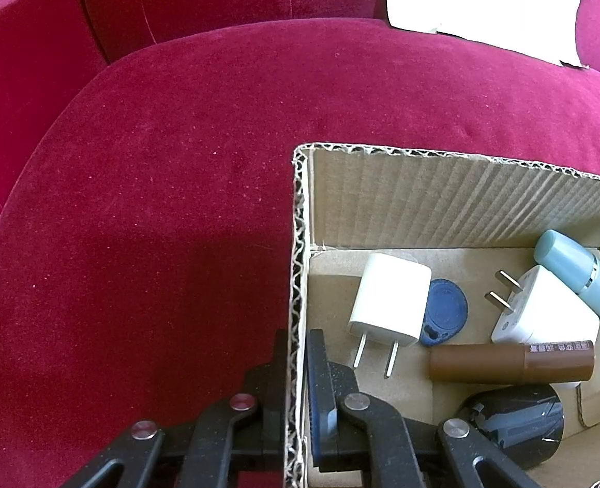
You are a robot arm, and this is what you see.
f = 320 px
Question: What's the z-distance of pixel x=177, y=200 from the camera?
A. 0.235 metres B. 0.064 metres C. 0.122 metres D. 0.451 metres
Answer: A.

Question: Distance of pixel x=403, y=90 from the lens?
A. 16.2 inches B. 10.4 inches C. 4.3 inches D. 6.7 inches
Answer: B.

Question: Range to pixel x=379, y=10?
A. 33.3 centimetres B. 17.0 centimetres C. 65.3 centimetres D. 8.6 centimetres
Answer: A.

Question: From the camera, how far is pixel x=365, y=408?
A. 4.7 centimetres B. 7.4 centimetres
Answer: B.

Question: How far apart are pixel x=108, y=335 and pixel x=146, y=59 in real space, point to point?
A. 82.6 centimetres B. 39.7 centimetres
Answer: B.

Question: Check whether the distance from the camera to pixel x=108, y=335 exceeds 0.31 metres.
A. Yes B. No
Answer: B.

